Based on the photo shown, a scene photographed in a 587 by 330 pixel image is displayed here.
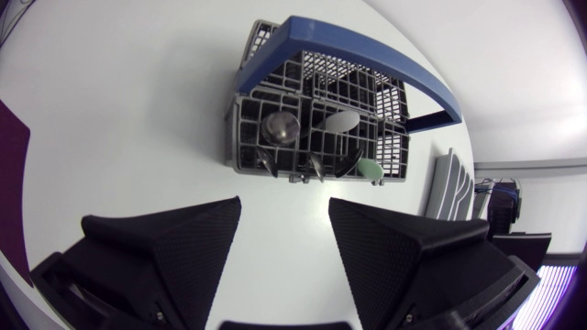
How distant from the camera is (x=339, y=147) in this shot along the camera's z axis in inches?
7.99

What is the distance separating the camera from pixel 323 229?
0.323 meters

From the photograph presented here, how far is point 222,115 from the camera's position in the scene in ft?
0.904

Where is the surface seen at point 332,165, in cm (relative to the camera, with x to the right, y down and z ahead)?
(4.6, 1.5, 19.6)

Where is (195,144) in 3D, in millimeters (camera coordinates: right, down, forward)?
(-119, -7, 260)

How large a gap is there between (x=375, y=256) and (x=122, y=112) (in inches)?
12.39

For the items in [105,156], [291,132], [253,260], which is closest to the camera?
[291,132]

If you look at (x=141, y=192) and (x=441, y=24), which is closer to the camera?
(x=141, y=192)

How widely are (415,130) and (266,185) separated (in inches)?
8.52

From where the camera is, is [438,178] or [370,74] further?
[438,178]

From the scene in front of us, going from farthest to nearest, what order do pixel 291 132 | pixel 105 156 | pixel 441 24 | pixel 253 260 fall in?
pixel 441 24 > pixel 253 260 > pixel 105 156 > pixel 291 132

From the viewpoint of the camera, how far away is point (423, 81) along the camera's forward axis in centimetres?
11.1

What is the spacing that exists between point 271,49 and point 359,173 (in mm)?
154

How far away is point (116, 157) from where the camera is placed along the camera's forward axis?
0.704 feet

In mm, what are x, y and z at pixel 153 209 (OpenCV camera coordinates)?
(-176, 80, 231)

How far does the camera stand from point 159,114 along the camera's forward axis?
0.794 feet

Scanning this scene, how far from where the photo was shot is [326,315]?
0.317m

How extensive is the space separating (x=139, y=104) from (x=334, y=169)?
0.262m

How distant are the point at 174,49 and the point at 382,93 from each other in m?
0.295

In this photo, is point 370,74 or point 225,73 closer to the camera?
point 370,74

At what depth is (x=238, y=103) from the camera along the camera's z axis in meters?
0.163

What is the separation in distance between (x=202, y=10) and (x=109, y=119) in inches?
8.79

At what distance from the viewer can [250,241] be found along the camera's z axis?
278 millimetres
